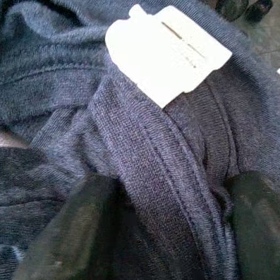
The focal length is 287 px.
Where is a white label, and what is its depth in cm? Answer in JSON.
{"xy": [166, 53], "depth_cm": 9.0}
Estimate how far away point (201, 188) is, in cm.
8.1
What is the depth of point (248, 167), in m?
0.098
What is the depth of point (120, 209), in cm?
8.8
